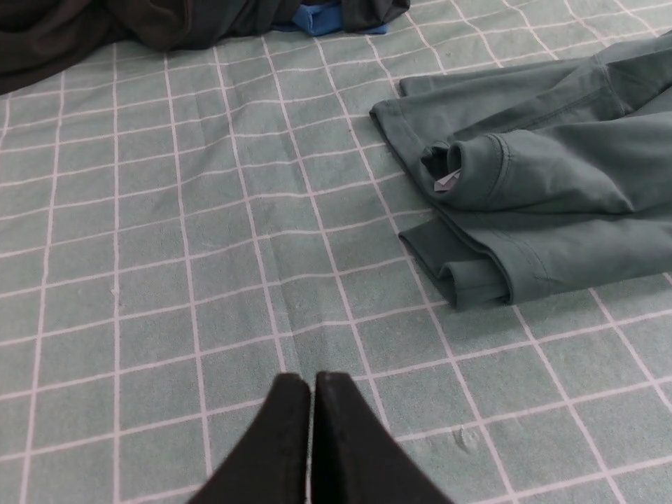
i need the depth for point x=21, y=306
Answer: 39.9 centimeters from the camera.
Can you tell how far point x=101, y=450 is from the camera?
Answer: About 33.0 centimeters from the camera.
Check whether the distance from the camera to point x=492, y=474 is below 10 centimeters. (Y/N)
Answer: N
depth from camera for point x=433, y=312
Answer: Point x=433, y=312 sits about 38.2 centimeters away.
